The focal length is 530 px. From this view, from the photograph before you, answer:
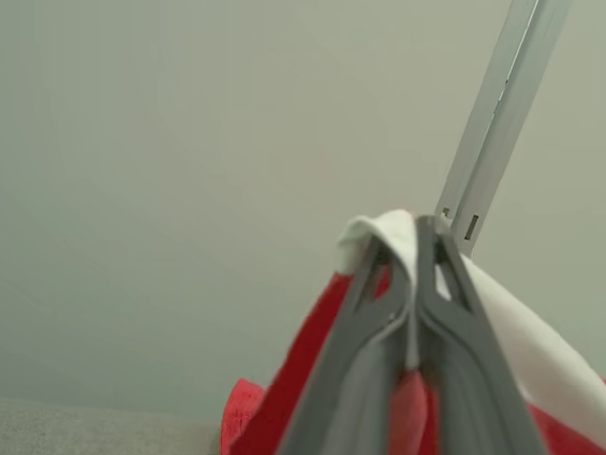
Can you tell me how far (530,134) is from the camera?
2.087 ft

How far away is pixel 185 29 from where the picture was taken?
1.810 ft

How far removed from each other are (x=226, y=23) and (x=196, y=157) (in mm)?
147

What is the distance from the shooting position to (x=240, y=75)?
1.877 feet

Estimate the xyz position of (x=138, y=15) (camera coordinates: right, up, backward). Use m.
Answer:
(-0.163, 0.214, -0.543)

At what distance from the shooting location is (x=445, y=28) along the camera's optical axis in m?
0.57

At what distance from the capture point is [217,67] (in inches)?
22.32

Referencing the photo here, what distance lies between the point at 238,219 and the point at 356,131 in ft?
0.56

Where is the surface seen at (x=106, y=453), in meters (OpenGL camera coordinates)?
(-0.115, -0.134, -0.335)

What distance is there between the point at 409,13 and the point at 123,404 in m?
0.58

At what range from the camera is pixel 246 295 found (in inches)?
25.88

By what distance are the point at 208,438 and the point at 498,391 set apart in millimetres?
345

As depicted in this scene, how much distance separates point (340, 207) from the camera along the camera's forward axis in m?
0.63

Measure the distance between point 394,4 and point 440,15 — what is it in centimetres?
5.6

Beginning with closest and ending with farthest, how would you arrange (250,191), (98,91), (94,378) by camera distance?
(98,91) < (250,191) < (94,378)

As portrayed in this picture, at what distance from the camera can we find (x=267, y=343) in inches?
26.84

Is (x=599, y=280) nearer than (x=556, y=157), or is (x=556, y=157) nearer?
(x=556, y=157)

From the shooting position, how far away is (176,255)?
0.63 meters

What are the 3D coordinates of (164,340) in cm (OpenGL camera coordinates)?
(-16.3, -13.5, -66.5)

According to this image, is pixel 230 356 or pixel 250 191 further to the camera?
pixel 230 356

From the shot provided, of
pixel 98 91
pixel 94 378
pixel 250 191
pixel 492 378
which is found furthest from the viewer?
pixel 94 378

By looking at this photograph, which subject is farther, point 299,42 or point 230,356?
point 230,356

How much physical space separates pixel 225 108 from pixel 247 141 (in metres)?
0.04
